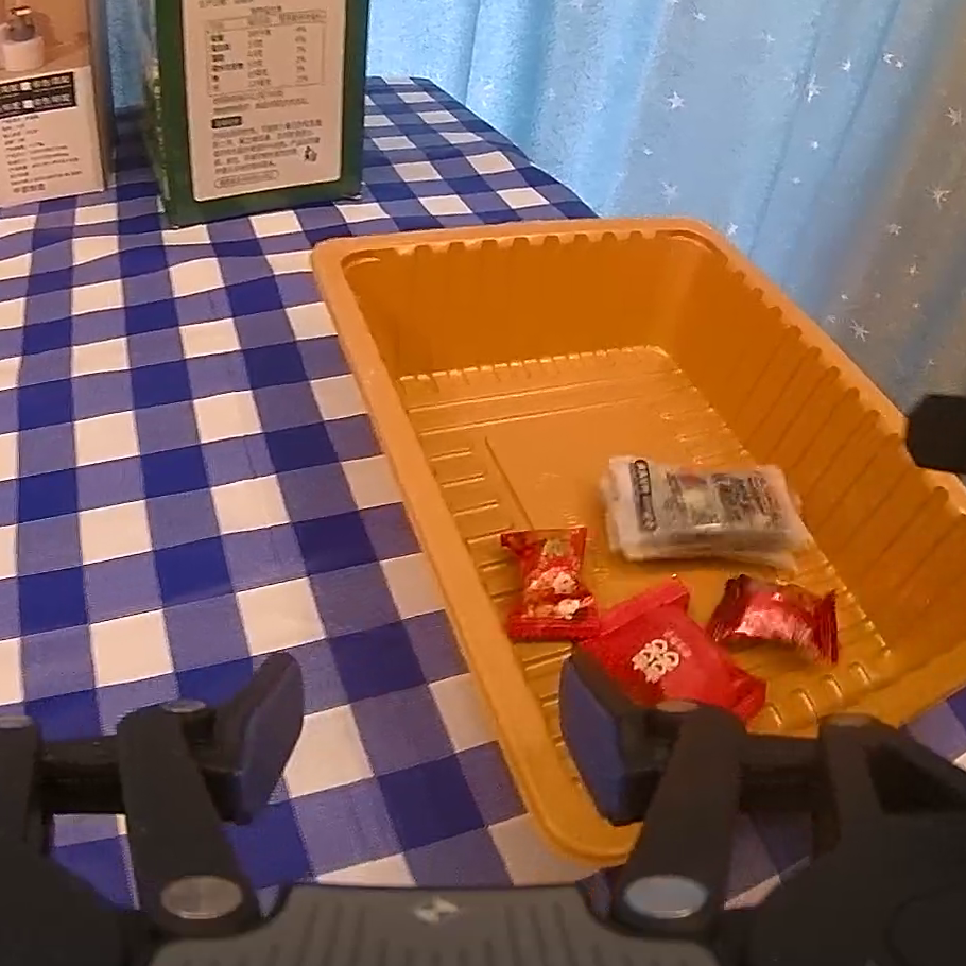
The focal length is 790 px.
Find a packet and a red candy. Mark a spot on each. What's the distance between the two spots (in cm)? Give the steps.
Packet: at (553, 609), depth ~ 27.7 cm
Red candy: at (754, 609), depth ~ 27.7 cm
Difference across the image ~ 7.8 cm
Depth difference = 27.7 - 27.7 = 0.0 cm
Straight-line distance = sqrt(difference across the image**2 + depth difference**2) = sqrt(7.8**2 + 0.0**2) = 7.8 cm
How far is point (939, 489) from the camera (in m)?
0.266
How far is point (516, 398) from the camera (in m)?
0.372
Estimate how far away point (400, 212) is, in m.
0.485
